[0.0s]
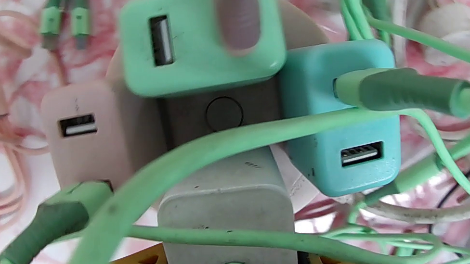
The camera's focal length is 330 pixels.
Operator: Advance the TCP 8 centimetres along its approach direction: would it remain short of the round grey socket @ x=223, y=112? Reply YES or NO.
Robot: NO
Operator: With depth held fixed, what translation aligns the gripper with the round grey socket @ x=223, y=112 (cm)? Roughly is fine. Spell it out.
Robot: Right: zero centimetres, up: three centimetres
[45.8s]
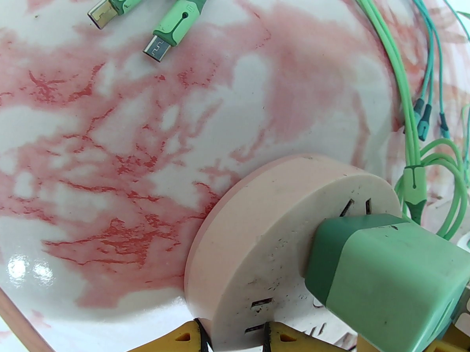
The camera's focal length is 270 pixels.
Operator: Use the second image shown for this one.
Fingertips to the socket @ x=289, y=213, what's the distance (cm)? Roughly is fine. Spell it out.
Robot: Five centimetres
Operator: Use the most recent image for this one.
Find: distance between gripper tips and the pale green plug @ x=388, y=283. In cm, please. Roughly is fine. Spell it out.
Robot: Six centimetres
